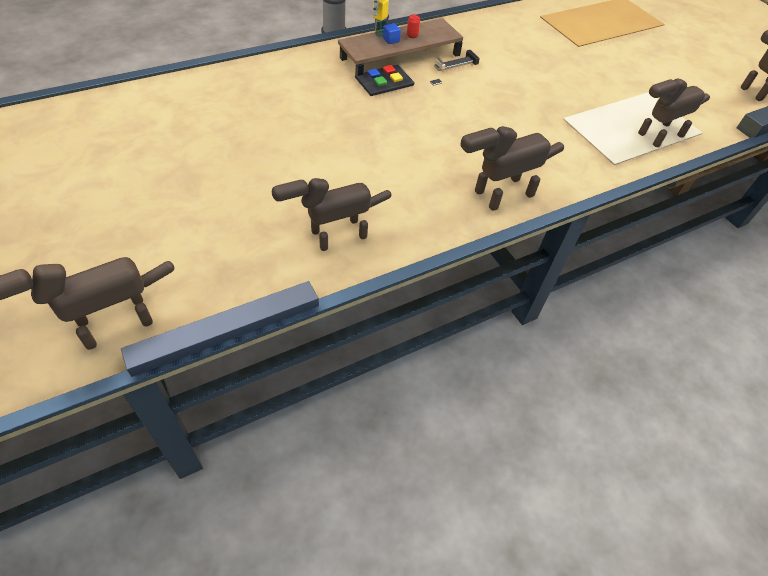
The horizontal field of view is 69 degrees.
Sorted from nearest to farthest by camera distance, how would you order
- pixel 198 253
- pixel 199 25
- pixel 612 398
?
pixel 198 253 < pixel 612 398 < pixel 199 25

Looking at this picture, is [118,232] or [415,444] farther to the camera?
[415,444]

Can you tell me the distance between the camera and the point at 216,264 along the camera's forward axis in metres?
1.92

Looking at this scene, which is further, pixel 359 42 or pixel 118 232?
pixel 359 42

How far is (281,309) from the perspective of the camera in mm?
1757

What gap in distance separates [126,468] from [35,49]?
3.58 metres

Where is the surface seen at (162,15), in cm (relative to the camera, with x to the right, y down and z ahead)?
(-182.1, -224.0, 456.6)

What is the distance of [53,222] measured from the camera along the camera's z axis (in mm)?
1988

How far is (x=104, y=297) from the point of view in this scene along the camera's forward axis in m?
1.59

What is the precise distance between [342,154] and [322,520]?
1.51 metres

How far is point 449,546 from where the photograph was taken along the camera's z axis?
224.8 centimetres

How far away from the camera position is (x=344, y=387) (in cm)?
264.4

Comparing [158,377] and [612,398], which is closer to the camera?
[158,377]

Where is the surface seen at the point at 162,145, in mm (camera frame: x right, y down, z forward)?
(-908, -584, 2278)

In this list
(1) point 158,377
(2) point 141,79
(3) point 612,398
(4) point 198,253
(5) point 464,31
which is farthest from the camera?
(5) point 464,31

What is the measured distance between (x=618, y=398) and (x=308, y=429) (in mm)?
1502

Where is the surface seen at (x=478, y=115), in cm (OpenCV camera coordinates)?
(43.4, -79.3, 255.3)

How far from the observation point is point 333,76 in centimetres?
266.2

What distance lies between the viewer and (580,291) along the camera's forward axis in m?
3.10

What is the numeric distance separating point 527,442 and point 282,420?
1.12 metres

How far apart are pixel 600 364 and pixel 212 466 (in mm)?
1923

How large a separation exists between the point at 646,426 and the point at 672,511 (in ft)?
1.27

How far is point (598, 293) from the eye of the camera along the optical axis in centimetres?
310.1
